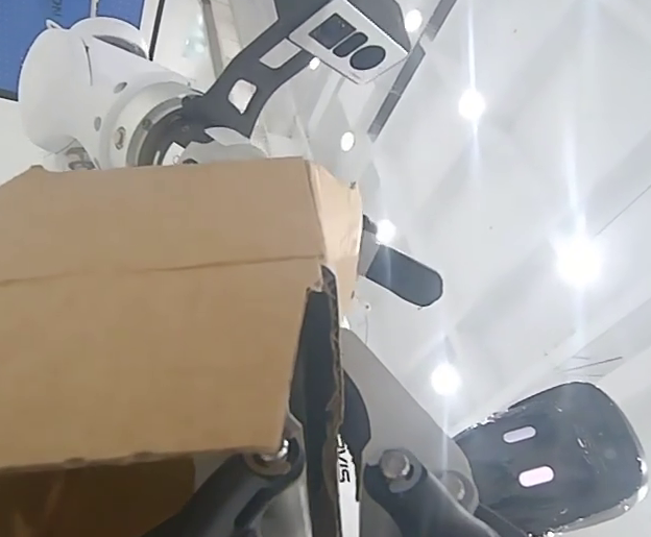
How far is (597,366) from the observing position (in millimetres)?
4423

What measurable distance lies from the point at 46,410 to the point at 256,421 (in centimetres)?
2.7

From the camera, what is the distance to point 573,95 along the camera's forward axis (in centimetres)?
460.2

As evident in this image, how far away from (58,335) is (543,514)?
0.598m

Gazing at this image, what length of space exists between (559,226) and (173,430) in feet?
16.676

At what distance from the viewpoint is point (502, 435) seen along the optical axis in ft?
1.882

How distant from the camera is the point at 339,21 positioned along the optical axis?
233mm

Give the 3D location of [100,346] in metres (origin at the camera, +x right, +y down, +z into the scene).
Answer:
(-0.033, 0.011, 0.072)

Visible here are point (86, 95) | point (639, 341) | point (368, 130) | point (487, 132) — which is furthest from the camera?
point (368, 130)

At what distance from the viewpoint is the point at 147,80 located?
0.286 meters

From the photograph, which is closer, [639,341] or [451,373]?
[639,341]

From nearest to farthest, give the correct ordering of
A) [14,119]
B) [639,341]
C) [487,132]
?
[14,119]
[639,341]
[487,132]

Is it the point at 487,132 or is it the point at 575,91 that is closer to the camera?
the point at 575,91

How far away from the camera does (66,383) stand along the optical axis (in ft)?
0.216

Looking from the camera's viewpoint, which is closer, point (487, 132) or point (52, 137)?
point (52, 137)

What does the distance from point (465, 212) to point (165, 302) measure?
5.438 m

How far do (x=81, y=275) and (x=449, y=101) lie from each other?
19.015ft

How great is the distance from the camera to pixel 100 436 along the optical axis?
59 millimetres

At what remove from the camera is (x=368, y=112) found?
6366 millimetres

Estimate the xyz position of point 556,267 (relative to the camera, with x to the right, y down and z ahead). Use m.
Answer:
(2.163, -0.014, 4.659)

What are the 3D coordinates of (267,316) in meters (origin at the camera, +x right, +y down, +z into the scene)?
(-0.009, 0.008, 0.079)

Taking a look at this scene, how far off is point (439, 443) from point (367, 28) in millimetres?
205

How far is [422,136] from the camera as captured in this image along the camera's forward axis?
224.61 inches
